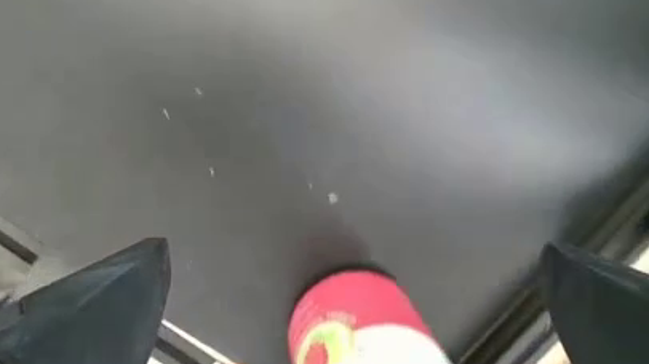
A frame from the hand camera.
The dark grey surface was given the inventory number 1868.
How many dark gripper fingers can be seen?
There are two dark gripper fingers.

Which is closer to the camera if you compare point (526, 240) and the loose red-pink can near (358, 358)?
the loose red-pink can near (358, 358)

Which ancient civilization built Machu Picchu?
Machu Picchu was built by the Inca.

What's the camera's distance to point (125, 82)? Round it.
0.24 metres

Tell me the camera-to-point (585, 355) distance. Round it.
0.09 metres

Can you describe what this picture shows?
A rounded red-pink item with white and yellow-green markings sits on a dark grey surface dotted with a few pale specks, with a dark gripper finger on each side.

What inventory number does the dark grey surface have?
Number 1868.

